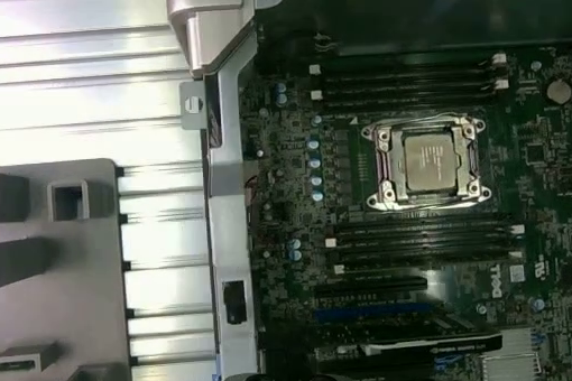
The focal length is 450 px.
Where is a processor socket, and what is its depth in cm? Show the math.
Location: (427, 157)
Opposite edges: (377, 165), (476, 159)
Apparent size = sqrt((476 - 377)**2 + (165 - 159)**2) = 99 px
Physical size ~ 8.1 cm
Depth = focal length * physical size / apparent size = 450 * 8.1 / 99 = 36.8 cm
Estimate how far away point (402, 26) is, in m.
0.307
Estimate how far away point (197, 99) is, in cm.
22.3
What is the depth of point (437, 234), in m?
0.357
